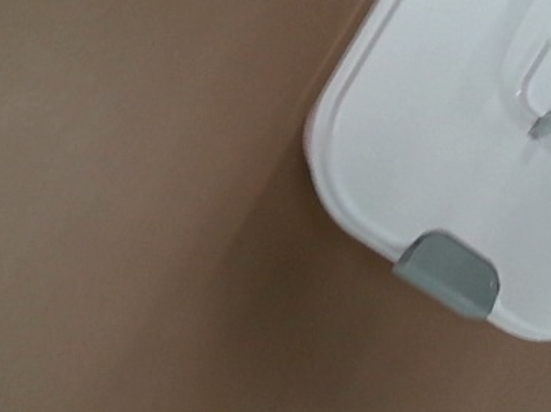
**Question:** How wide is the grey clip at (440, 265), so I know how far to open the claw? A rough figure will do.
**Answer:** 4 cm.

